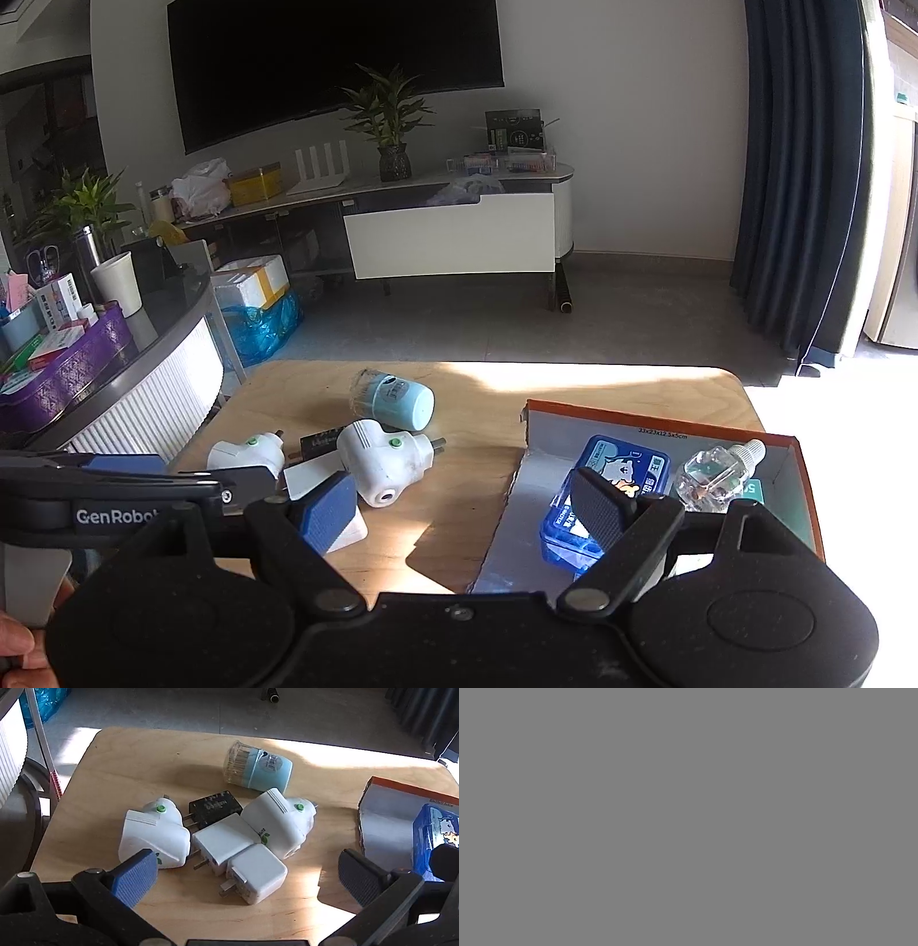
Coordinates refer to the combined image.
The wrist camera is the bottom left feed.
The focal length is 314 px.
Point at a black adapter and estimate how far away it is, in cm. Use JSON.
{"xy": [215, 807], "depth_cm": 29.5}
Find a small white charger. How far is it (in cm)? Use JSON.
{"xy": [257, 878], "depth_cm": 23.8}
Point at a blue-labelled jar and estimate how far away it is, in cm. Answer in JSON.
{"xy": [259, 770], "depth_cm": 32.3}
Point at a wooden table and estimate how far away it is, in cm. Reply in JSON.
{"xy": [167, 764], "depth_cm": 36.3}
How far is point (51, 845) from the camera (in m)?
0.251
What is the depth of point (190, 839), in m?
0.270
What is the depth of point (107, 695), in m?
1.161
